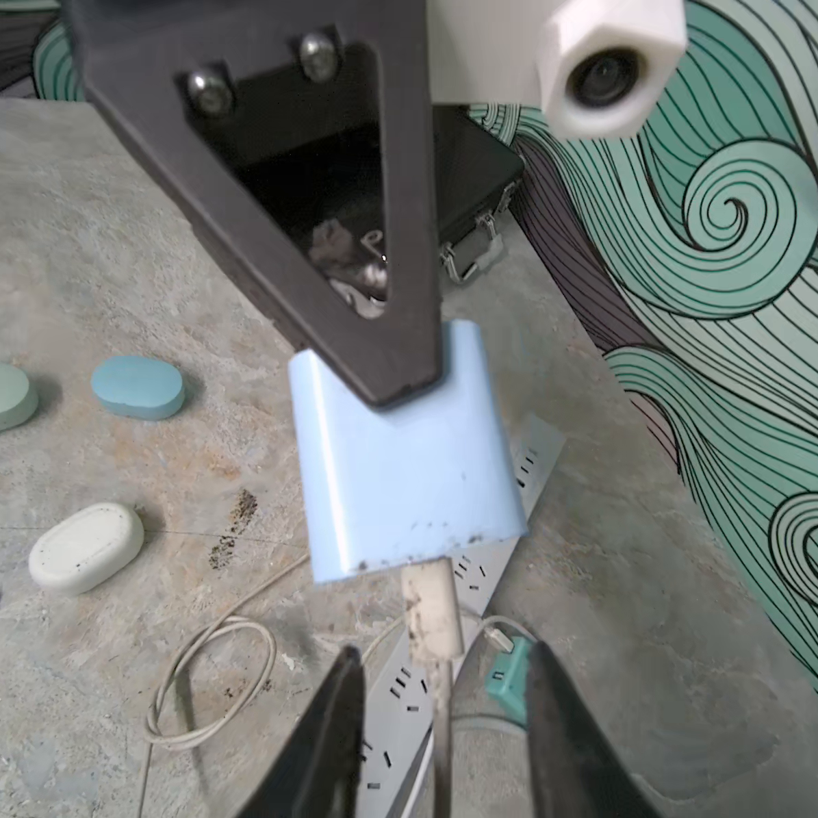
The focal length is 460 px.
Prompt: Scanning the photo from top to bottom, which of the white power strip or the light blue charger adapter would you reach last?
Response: the white power strip

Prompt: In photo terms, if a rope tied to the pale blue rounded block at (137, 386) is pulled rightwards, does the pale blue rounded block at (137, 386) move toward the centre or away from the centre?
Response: toward the centre

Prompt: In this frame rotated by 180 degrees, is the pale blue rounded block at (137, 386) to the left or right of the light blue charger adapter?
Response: right

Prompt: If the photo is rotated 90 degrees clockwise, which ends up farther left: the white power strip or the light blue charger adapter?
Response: the white power strip

